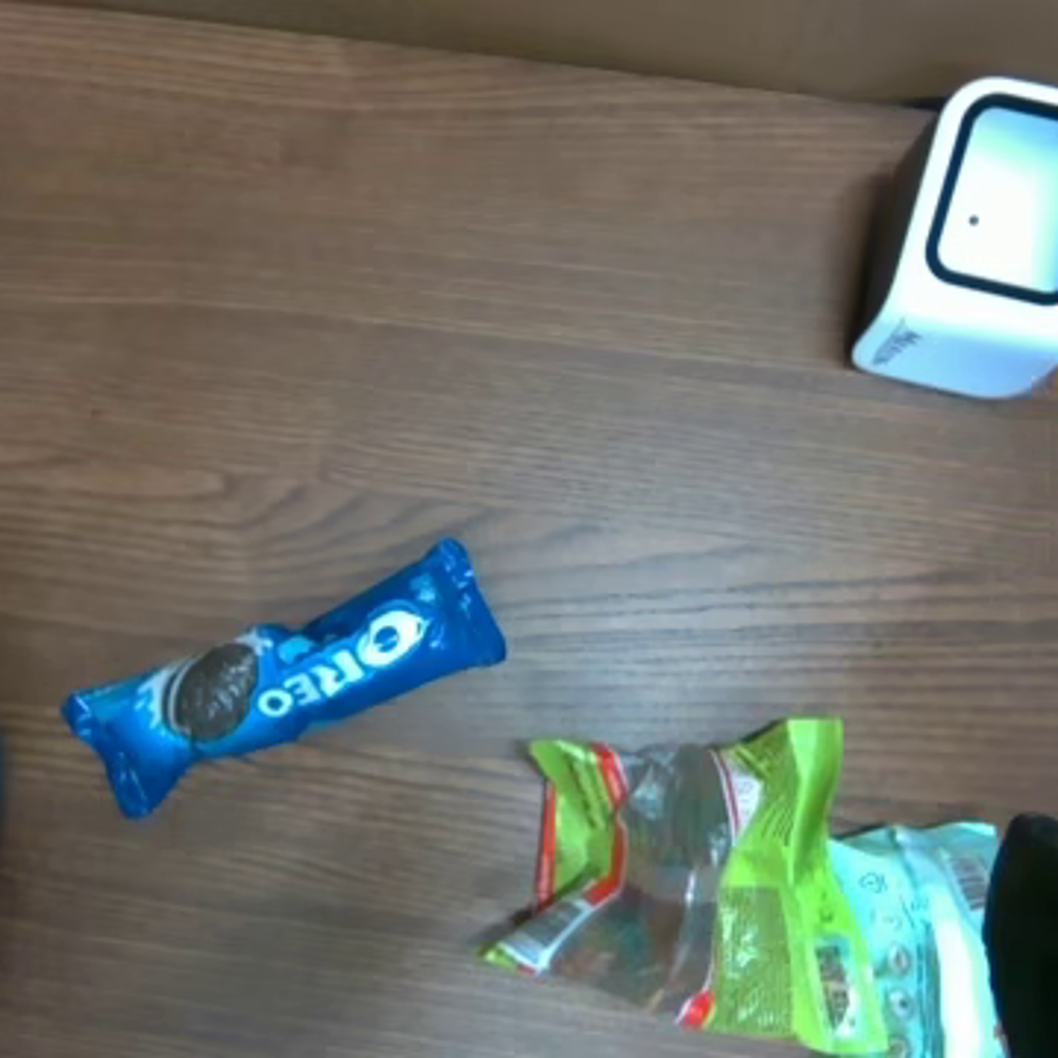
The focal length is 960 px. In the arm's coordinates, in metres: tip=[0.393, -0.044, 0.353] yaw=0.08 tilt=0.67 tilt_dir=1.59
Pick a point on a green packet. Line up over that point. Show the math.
Green packet: at (777, 930)
Where the gripper would land: (432, 770)
Gap right in the picture ≈ 0.148 m
Gap up in the picture ≈ -0.066 m
Picture right, in the arm's axes = (cos(yaw), sin(yaw)) = (cos(0.08), sin(0.08)) = (0.997, 0.080)
Picture up, in the arm's axes = (-sin(yaw), cos(yaw)) = (-0.080, 0.997)
Move = gap right × picture right + gap up × picture up = 0.148 × (0.997, 0.080) + (-0.066) × (-0.080, 0.997) = (0.153, -0.054) m
Goal = tip + move = (0.393, -0.044) + (0.153, -0.054) = (0.546, -0.098) m
Distance to move = √(0.153² + (-0.054)²) = 0.162 m
Lined up to begin with (within 0.02 m)? 0.162 ≥ 0.02, so no
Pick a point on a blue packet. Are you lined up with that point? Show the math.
Blue packet: at (227, 703)
Where the gripper would land: (432, 770)
Gap right in the picture ≈ -0.090 m
Gap up in the picture ≈ 0.028 m
Picture right, in the arm's axes = (cos(yaw), sin(yaw)) = (cos(0.08), sin(0.08)) = (0.997, 0.080)
Picture up, in the arm's axes = (-sin(yaw), cos(yaw)) = (-0.080, 0.997)
Move = gap right × picture right + gap up × picture up = -0.090 × (0.997, 0.080) + 0.028 × (-0.080, 0.997) = (-0.092, 0.021) m
Goal = tip + move = (0.393, -0.044) + (-0.092, 0.021) = (0.301, -0.023) m
Distance to move = √((-0.092)² + 0.021²) = 0.094 m
Lined up (within 0.02 m)? 0.094 ≥ 0.02, so no
